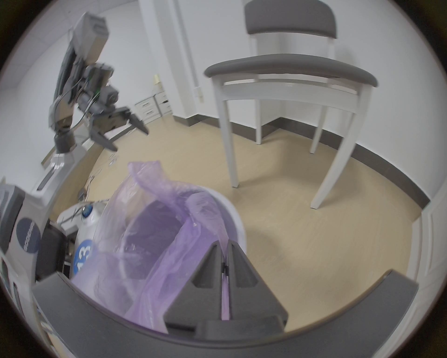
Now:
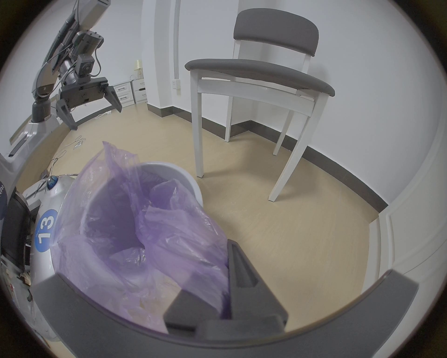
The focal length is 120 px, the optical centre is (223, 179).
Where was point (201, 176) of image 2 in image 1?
[236, 186]
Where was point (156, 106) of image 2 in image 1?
[182, 117]
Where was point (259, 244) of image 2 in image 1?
[302, 258]
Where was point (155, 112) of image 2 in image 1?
[182, 122]
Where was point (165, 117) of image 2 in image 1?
[192, 126]
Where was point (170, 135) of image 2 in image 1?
[199, 143]
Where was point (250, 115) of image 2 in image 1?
[279, 111]
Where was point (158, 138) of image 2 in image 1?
[188, 148]
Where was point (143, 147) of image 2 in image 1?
[175, 160]
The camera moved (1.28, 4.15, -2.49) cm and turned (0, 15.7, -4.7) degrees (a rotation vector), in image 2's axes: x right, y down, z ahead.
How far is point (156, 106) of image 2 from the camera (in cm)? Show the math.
In image 1: (182, 117)
Lens distortion: too large to triangulate
Depth ≈ 108.3 cm
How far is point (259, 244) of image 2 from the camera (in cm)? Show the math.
In image 1: (302, 258)
Lens distortion: too large to triangulate
Depth ≈ 35.7 cm
